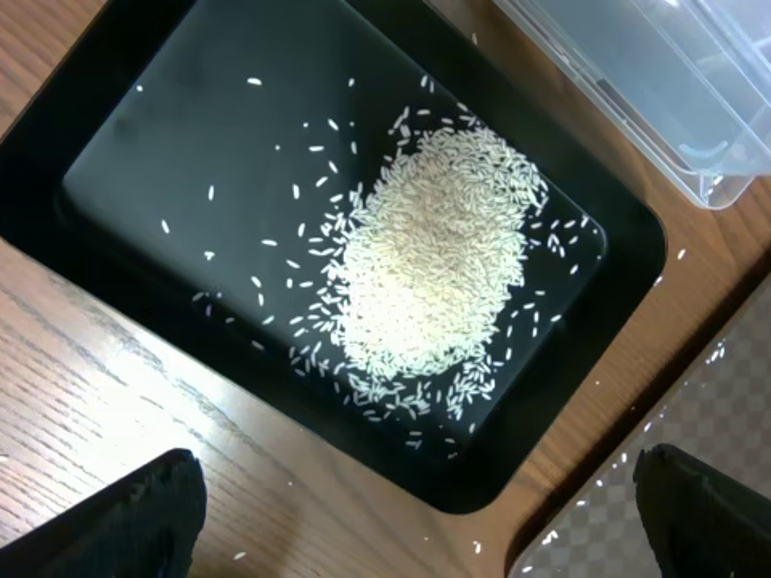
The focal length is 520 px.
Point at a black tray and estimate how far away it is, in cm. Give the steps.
Position in the image: (146, 126)
Edges: (82, 39), (596, 360)
Size in pixels = √((596 - 82)² + (360 - 39)²) = 606 px
Actual size ≈ 27.5 cm
Depth = focal length × actual size / size in pixels = 520 × 27.5 / 606 = 23.6 cm
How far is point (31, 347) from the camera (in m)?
0.251
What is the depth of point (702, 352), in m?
0.327
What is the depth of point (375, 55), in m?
0.264
